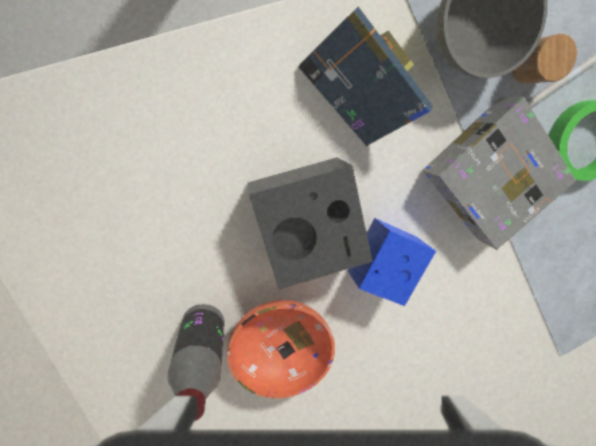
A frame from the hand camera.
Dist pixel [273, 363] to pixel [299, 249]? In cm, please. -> 19.0
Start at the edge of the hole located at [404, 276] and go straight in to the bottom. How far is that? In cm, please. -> 0.4
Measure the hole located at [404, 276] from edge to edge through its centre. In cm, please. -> 1.8
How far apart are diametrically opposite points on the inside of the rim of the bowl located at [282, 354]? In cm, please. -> 13.0
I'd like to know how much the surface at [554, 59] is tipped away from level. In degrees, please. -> 0
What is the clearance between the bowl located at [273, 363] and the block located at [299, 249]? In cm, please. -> 3.1
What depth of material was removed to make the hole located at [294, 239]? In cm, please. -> 2.1
